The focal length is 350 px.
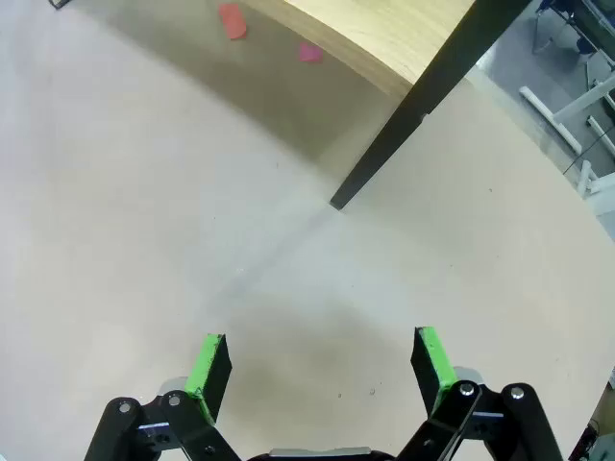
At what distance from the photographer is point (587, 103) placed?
1208mm

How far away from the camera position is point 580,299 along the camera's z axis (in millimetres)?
291

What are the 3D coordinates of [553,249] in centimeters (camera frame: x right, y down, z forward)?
(25.3, 1.1, 29.4)

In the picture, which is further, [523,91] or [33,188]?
[523,91]

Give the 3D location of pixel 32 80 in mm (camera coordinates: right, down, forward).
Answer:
(-292, -168, 252)

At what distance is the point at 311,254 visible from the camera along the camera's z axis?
0.861 feet

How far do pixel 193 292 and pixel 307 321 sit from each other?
8.8 cm

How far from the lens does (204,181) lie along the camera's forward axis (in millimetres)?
260

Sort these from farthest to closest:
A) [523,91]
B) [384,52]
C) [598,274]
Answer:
[523,91] → [598,274] → [384,52]

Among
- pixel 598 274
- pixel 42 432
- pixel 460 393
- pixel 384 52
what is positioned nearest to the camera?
pixel 460 393

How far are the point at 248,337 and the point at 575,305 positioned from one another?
335mm

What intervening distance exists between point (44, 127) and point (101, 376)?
0.233m

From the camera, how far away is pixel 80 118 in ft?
0.834

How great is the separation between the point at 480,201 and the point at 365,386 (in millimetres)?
192

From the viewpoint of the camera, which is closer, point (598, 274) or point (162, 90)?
point (162, 90)

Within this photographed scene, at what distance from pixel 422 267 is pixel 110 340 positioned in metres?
0.257

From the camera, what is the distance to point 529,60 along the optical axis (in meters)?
1.460

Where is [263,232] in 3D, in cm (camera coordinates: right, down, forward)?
(-3.3, -0.4, 26.0)

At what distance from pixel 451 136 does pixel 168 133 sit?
0.253m

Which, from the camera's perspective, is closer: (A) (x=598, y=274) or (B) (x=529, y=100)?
(A) (x=598, y=274)

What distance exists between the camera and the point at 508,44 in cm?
144.6

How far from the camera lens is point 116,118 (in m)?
0.259

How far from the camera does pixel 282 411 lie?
0.789 feet
